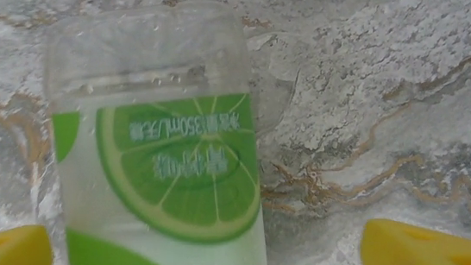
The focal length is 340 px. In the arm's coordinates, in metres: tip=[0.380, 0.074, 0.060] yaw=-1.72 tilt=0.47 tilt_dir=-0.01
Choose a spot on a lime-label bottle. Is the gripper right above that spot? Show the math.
Lime-label bottle: at (162, 189)
Where the gripper would land: (206, 238)
Error right in the image: about -0.008 m
Error up in the image: about 0.016 m
Image right, in the arm's axes = (cos(yaw), sin(yaw)) = (cos(-1.72), sin(-1.72)) = (-0.149, -0.989)
Image up, in the arm's axes = (-sin(yaw), cos(yaw)) = (0.989, -0.149)
Move = error right * image right + error up * image up = -0.008 * (-0.149, -0.989) + 0.016 * (0.989, -0.149) = (0.017, 0.006) m
Target = tip + move = (0.380, 0.074) + (0.017, 0.006) = (0.397, 0.080) m
Length of the move = sqrt(0.017^2 + 0.006^2) = 0.018 m
Lined up (within 0.02 m)? 0.018 < 0.02, so yes
